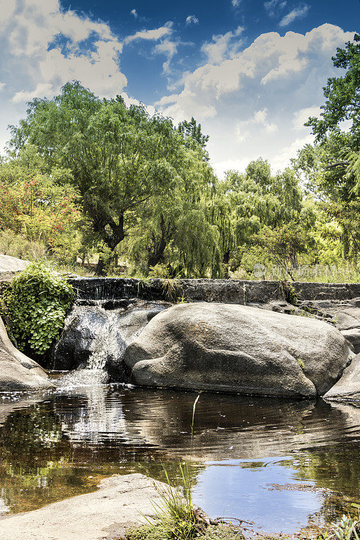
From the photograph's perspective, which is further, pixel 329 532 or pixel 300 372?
pixel 300 372

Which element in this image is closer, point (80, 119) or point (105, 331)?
point (105, 331)

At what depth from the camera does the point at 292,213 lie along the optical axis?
27.6 meters

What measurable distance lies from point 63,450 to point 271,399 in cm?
389

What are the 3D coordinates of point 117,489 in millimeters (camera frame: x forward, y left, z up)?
(2656, 403, -1420)

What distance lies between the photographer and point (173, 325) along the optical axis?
791 centimetres

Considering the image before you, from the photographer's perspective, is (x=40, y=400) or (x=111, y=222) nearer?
(x=40, y=400)

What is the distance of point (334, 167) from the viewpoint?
21641 millimetres

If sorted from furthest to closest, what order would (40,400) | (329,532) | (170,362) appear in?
(170,362), (40,400), (329,532)

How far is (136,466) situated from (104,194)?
20936mm

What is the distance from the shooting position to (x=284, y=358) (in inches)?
276

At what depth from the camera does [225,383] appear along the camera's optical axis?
7.21 m

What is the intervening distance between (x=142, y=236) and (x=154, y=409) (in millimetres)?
16343

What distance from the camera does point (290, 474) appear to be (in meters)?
3.15

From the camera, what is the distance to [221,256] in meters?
20.9

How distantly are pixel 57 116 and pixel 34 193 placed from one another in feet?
26.8

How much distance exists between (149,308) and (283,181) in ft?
83.1

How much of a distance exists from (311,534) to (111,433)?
2807mm

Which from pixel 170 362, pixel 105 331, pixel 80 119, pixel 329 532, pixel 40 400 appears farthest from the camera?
pixel 80 119

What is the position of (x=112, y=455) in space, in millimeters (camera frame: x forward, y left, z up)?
(3678, 606, -1669)

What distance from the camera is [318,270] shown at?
1933cm

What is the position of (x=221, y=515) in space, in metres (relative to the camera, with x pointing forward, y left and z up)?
(2.40, -0.25, -1.44)

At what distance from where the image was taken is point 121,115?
23312 millimetres
